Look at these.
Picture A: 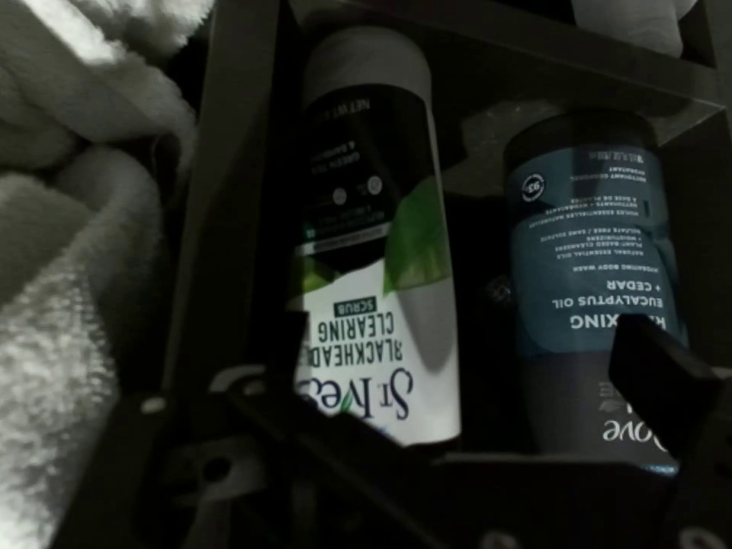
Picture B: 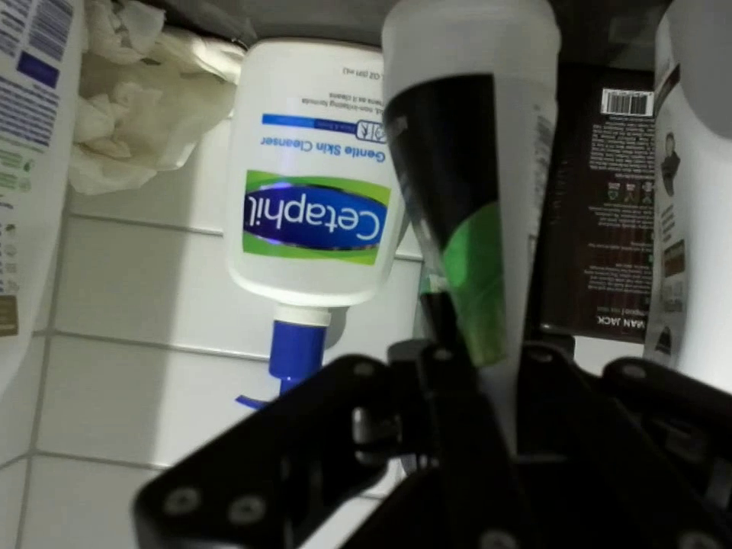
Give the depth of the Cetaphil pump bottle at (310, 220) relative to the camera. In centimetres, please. 29.9
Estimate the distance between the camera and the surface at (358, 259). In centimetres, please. 30.1
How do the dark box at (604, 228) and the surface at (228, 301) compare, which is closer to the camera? dark box at (604, 228)
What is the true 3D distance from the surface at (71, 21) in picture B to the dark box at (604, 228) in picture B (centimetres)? 27.0
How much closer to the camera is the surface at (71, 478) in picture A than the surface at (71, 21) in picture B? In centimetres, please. 13.1
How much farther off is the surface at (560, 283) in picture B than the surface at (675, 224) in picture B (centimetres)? 7.7
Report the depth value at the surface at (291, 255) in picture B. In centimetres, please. 29.9
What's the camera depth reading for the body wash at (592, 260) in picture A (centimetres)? 20.7
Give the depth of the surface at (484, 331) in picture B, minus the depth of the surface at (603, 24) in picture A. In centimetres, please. -10.7
